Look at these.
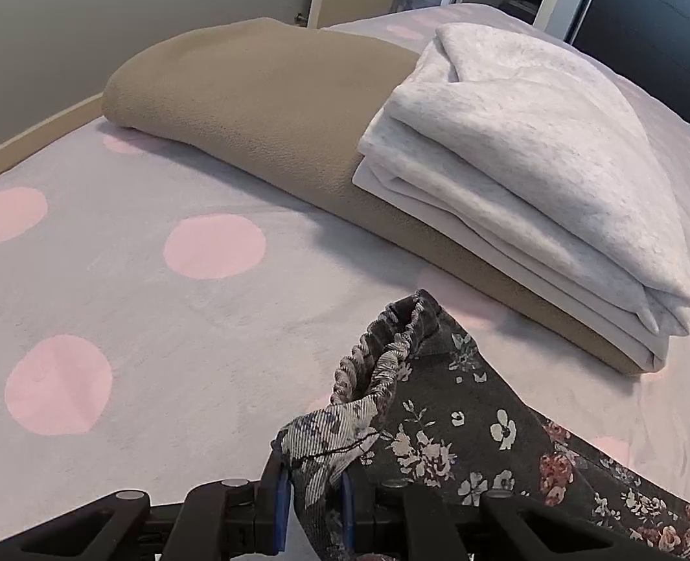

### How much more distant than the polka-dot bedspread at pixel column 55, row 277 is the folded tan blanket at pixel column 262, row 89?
Roughly 0.097 m

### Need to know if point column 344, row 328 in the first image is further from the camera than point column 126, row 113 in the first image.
No

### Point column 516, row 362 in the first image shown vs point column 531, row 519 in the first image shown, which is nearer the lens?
Point column 531, row 519 in the first image shown

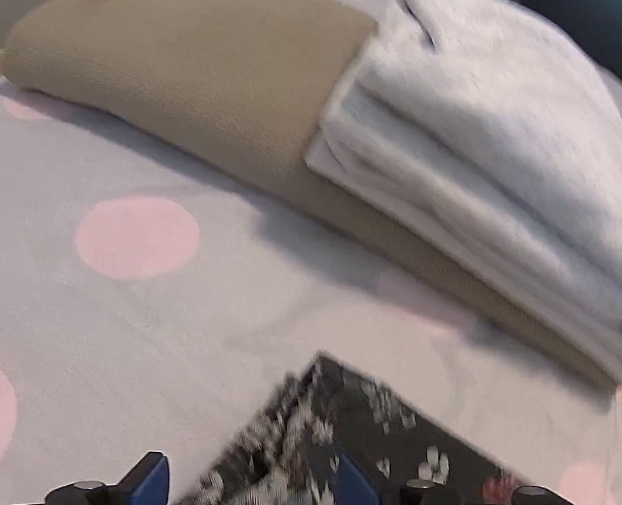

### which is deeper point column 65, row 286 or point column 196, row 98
Point column 196, row 98

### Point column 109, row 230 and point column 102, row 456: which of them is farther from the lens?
Point column 109, row 230

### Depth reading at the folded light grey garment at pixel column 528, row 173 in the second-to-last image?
Roughly 0.272 m

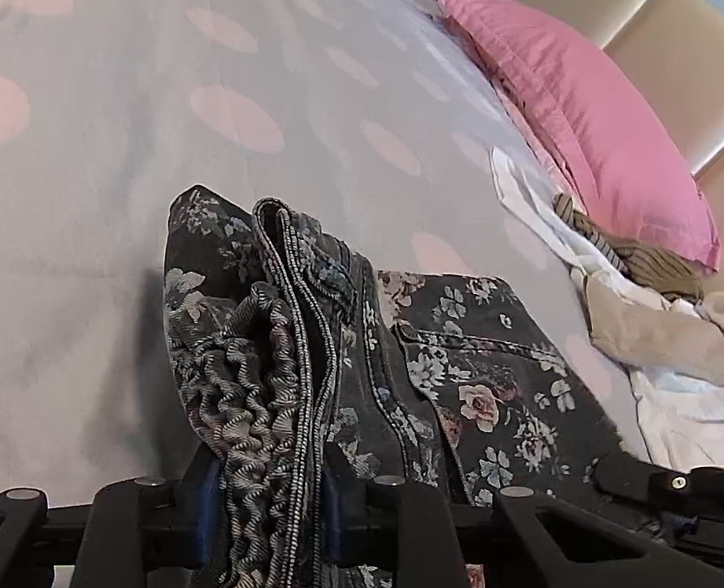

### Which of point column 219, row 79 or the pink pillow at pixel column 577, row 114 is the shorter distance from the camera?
Point column 219, row 79

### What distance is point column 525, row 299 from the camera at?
Roughly 0.486 m

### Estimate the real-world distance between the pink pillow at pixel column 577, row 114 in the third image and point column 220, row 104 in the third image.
Roughly 0.778 m

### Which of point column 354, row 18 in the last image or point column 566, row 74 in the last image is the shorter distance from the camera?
Point column 354, row 18 in the last image

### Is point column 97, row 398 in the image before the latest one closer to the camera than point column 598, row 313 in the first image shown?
Yes

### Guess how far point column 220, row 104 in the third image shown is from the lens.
Roughly 0.370 m

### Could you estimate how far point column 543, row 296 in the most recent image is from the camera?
Roughly 0.518 m

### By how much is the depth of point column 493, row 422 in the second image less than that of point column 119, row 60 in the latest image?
0.052 m

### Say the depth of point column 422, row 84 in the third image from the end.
Roughly 0.272 m

